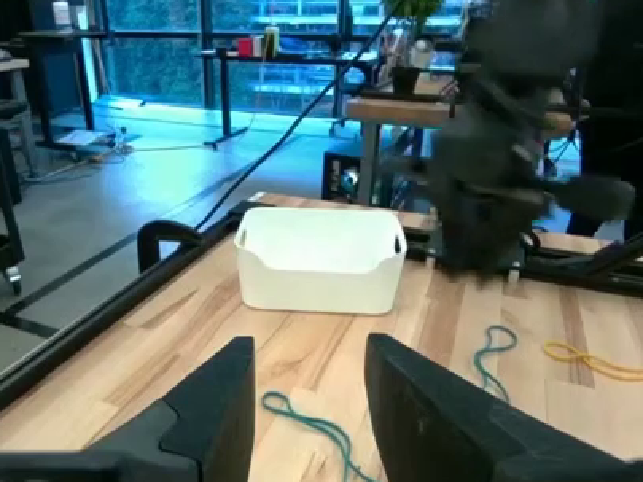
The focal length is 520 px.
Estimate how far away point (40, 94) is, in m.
4.132
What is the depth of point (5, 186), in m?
2.202
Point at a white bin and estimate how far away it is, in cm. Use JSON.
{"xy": [319, 255], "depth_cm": 68.1}
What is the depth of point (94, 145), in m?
4.394
